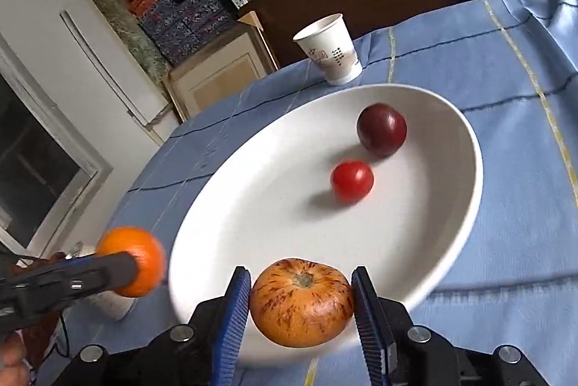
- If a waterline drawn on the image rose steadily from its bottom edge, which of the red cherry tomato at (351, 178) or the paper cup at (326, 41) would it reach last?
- The paper cup.
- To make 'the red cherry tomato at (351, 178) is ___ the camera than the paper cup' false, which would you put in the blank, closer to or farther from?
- Farther from.
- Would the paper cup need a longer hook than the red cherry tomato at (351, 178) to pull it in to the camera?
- Yes.
